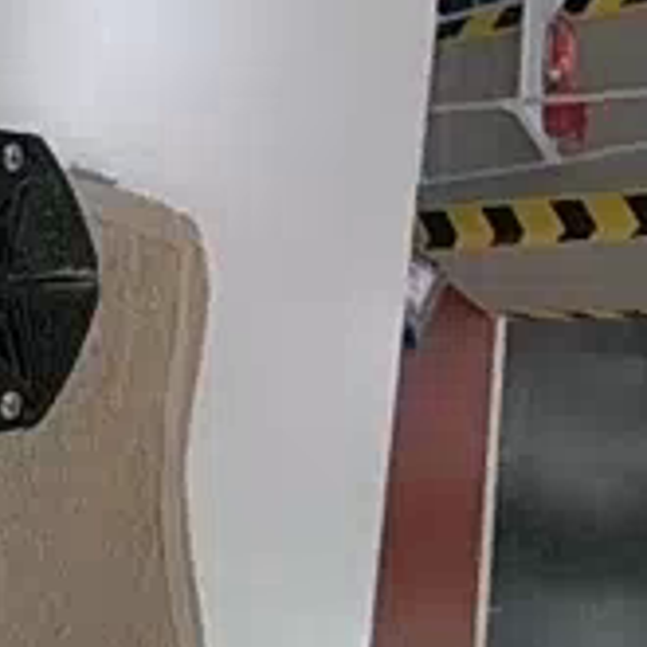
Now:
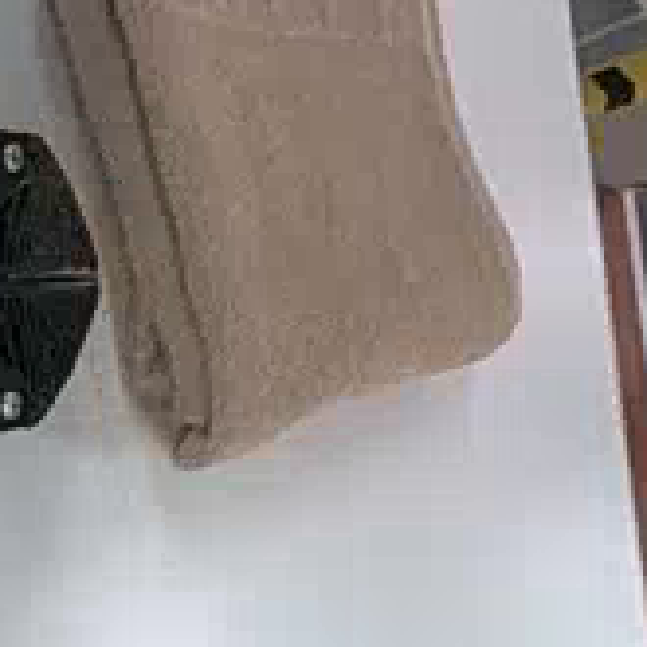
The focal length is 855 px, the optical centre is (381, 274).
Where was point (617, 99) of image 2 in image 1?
[504, 238]
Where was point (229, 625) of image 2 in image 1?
out of view
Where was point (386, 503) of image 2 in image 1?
out of view
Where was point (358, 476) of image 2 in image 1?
out of view
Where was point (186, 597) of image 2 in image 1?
out of view
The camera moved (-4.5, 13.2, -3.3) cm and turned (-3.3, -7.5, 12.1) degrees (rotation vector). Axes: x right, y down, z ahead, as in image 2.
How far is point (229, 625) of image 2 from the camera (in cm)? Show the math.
Match in image 1: out of view, so can't triangulate
Estimated depth ≈ 26.7 cm
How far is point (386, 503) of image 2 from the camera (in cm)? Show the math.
Match in image 1: out of view, so can't triangulate
Estimated depth ≈ 33.5 cm
